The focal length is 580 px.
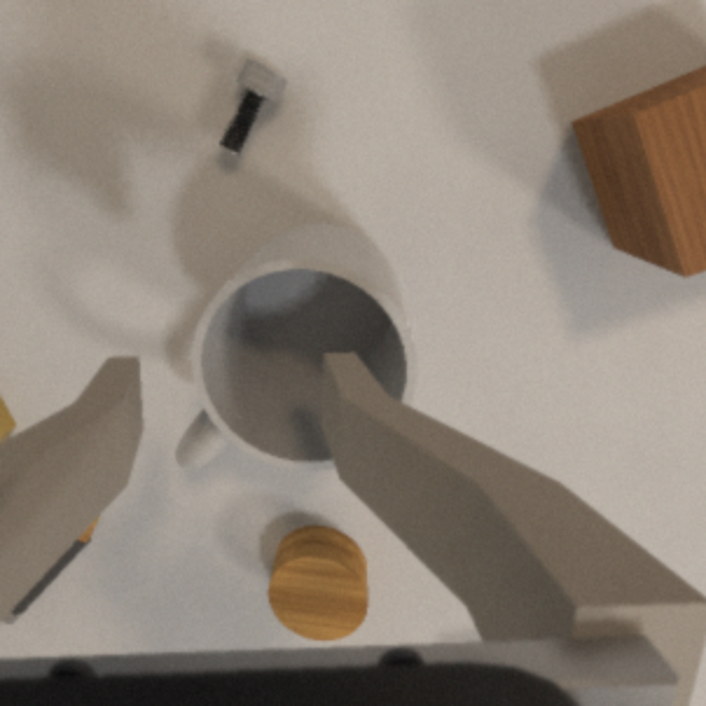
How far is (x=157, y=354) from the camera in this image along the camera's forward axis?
25.2 centimetres

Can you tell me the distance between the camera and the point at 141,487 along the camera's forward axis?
0.276 m

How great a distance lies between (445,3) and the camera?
8.10 inches

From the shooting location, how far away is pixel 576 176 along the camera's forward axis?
8.95 inches

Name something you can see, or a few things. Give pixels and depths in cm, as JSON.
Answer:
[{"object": "pencil", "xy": [52, 576], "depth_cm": 28.4}, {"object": "bolt", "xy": [253, 104], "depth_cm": 20.5}, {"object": "mug", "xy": [288, 344], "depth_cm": 24.6}, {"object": "cylinder", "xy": [319, 583], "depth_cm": 26.5}]

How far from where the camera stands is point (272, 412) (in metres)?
0.207

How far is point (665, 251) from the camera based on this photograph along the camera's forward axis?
0.194 meters

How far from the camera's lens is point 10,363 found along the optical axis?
0.836 ft
